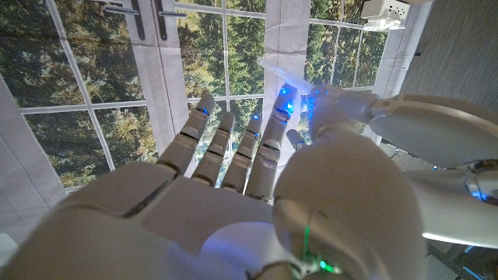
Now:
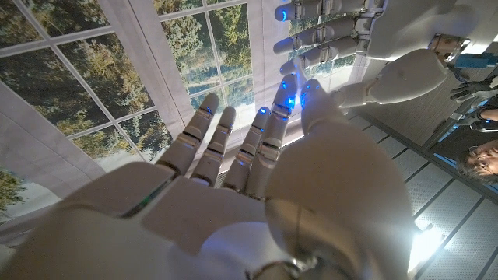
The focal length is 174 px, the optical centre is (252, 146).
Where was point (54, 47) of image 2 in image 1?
[91, 111]
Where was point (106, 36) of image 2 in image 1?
[138, 108]
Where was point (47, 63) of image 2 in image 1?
[79, 122]
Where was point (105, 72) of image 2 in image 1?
[126, 135]
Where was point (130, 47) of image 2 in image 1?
[155, 118]
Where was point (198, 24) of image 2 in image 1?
[218, 108]
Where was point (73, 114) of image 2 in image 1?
[81, 168]
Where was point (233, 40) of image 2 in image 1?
[247, 123]
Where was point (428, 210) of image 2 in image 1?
out of view
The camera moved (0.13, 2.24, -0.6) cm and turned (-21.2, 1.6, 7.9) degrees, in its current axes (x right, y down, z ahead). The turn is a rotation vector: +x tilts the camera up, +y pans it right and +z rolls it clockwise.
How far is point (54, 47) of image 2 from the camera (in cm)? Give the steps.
Same point in image 1: (91, 111)
Lens distortion: small, but non-square pixels can throw off triangulation
Depth by eye ≈ 35.7 cm
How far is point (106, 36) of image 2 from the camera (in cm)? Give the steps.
Same point in image 1: (138, 108)
Lens distortion: small, but non-square pixels can throw off triangulation
Depth by eye ≈ 38.4 cm
